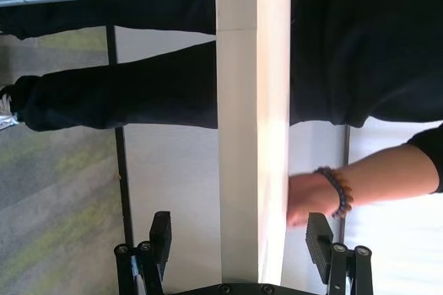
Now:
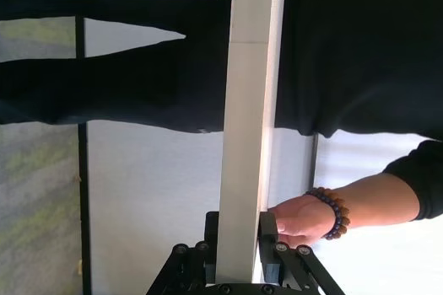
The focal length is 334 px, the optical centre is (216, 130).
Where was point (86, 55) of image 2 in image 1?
[118, 59]
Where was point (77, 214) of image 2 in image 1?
[119, 210]
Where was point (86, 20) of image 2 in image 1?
[115, 27]
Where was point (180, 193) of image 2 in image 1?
[216, 185]
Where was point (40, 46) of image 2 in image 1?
[76, 54]
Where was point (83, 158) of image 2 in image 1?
[122, 156]
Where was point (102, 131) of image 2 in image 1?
[137, 129]
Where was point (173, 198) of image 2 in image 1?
[209, 190]
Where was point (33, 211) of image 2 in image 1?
[80, 209]
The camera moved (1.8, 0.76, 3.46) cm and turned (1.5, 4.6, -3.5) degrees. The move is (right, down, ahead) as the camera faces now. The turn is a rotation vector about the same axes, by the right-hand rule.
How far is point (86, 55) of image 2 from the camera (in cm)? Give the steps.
Match in image 1: (118, 59)
Lens distortion: small
With the camera's turn undone = (118, 59) rotated by (-1.5, -4.6, 3.5) degrees = (93, 60)
Parallax in x = 93 − 86 = 7 px, too small to triangulate
Estimated depth ≈ 139.6 cm
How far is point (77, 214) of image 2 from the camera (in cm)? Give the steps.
Match in image 1: (119, 210)
Lens distortion: small
With the camera's turn undone = (119, 210) rotated by (-1.5, -4.6, 3.5) degrees = (83, 215)
Parallax in x = 83 − 77 = 6 px, too small to triangulate
Estimated depth ≈ 146.5 cm
